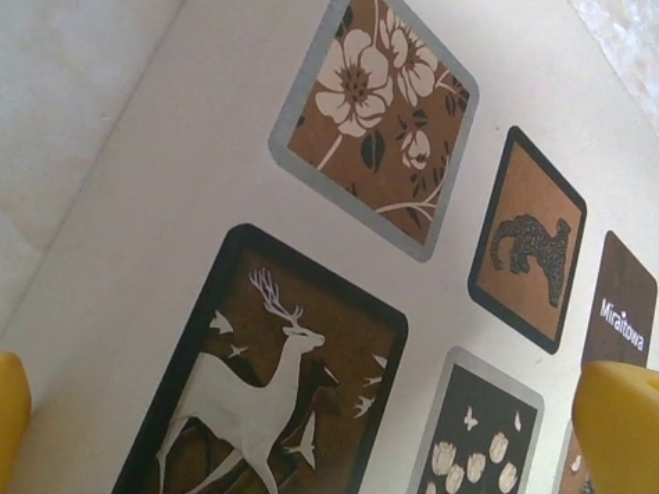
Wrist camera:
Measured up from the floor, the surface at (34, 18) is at 0.0cm.
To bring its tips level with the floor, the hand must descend 7.3cm.
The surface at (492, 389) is 8.5cm above the floor.
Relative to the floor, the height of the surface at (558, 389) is 8.5cm.
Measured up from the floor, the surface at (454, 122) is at 8.5cm.
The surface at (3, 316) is 0.0cm above the floor.
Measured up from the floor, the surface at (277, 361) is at 8.5cm.
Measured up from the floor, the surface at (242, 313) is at 8.5cm.
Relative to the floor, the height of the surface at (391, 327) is 8.5cm.
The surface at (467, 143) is 8.5cm above the floor.
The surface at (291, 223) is 8.5cm above the floor.
